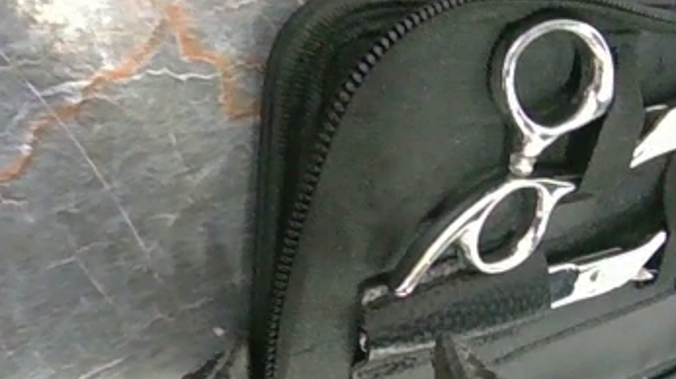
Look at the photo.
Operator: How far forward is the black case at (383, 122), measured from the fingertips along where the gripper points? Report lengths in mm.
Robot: Roughly 30 mm.
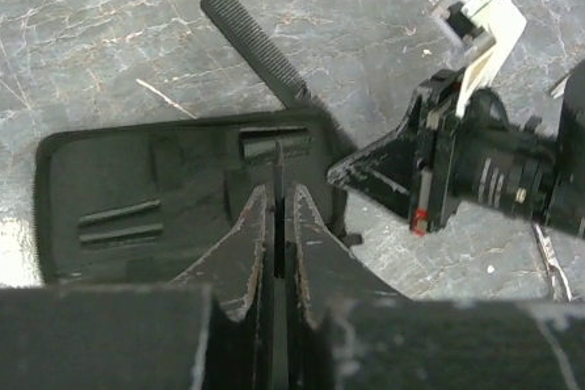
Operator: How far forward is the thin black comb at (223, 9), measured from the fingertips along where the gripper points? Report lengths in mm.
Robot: Roughly 254 mm.
